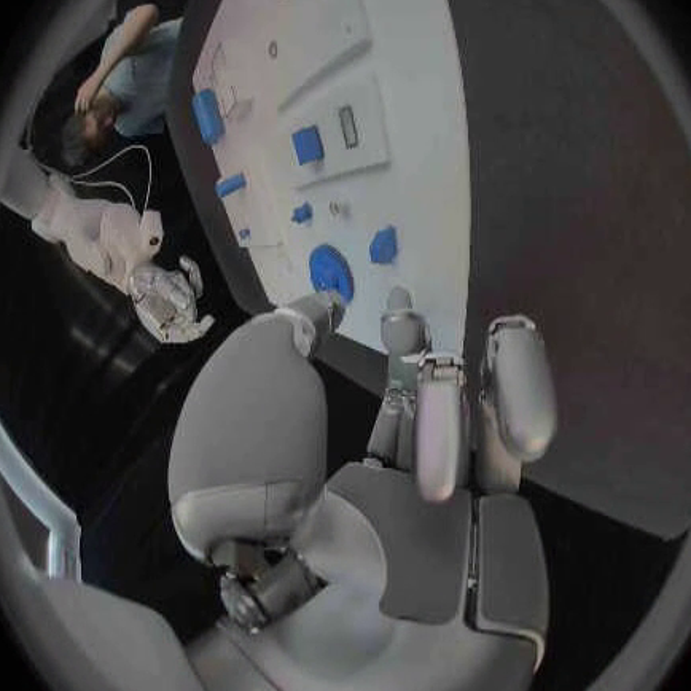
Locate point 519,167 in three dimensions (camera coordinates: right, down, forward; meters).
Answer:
(0.093, -0.077, 0.077)

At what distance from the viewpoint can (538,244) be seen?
8.9 centimetres

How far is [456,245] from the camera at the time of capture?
12.6cm

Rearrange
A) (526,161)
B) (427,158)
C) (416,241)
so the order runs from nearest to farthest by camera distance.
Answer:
(526,161)
(427,158)
(416,241)

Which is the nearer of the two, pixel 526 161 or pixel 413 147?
pixel 526 161

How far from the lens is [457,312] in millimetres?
151

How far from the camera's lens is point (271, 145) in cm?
17.9

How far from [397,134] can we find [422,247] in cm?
6.6

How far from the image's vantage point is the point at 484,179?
0.306 feet

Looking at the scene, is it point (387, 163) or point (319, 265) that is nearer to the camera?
point (387, 163)

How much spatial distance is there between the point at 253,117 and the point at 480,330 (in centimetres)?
28.2

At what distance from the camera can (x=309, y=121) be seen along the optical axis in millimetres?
138

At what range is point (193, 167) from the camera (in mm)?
350

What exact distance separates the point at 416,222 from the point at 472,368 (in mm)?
112

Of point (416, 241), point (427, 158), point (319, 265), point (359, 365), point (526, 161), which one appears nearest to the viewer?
point (526, 161)

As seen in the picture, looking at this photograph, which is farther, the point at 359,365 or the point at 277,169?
the point at 359,365

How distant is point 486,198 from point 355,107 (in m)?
0.097

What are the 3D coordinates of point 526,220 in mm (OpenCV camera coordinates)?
(103, -58, 89)

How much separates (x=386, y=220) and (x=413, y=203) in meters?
0.028

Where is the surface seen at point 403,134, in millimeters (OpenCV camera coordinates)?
(35, -106, 107)

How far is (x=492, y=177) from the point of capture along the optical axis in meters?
0.090

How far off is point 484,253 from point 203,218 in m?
0.613

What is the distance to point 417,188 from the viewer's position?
0.403 ft
